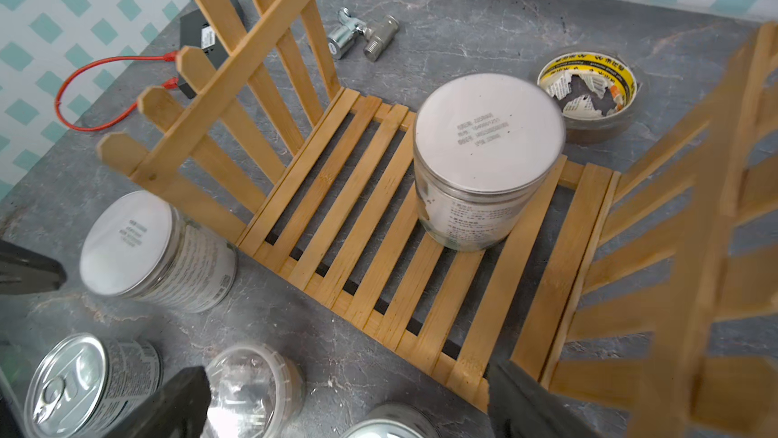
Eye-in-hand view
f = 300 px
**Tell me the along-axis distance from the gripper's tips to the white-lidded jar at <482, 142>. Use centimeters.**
12.2

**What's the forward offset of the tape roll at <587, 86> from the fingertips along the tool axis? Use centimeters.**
26.6

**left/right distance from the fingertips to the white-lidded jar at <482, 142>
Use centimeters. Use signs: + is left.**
-8.1

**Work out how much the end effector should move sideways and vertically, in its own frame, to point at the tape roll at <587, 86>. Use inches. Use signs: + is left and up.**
-9.4, 2.4

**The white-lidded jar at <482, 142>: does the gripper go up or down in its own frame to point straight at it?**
up

